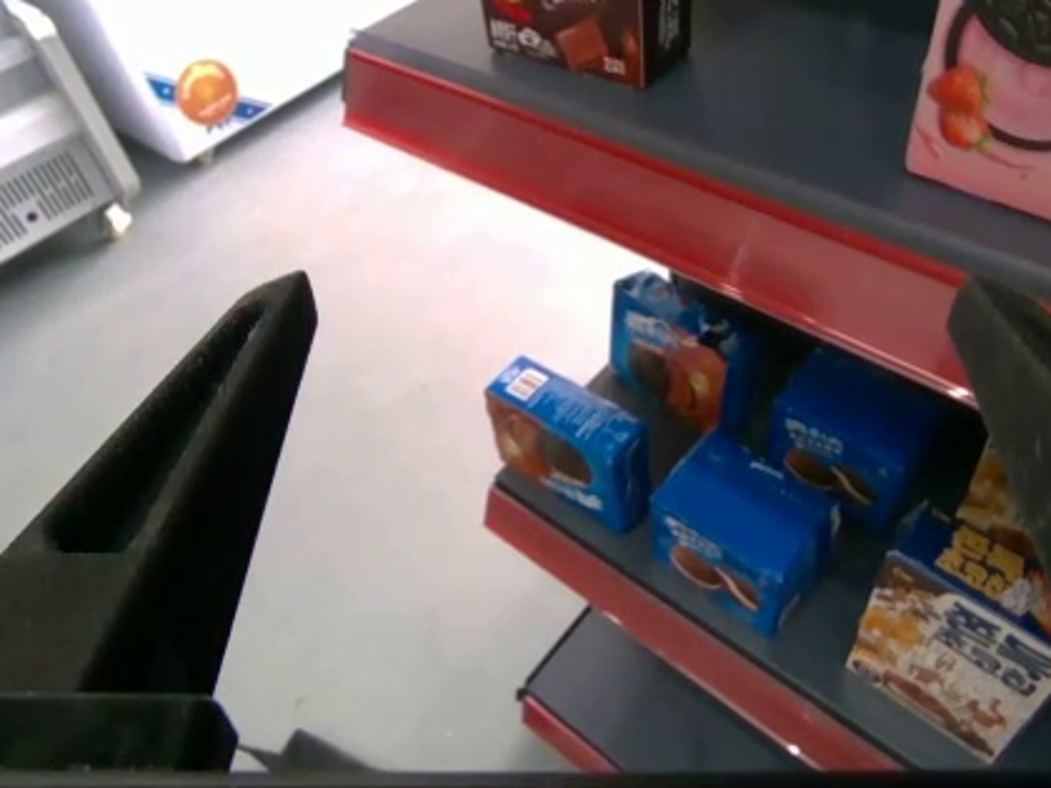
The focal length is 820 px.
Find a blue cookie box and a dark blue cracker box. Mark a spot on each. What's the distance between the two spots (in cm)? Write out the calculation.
Blue cookie box: at (854, 414), depth ≈ 62.3 cm
Dark blue cracker box: at (571, 441), depth ≈ 62.7 cm
Difference in the image plane ≈ 21.6 cm
Depth difference = 62.7 − 62.3 = 0.4 cm
Straight-line distance = √(difference in the image plane² + depth difference²) = √(21.6² + 0.4²) = 21.6 cm
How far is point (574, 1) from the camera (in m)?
0.356
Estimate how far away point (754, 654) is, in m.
0.592
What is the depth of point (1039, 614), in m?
0.442
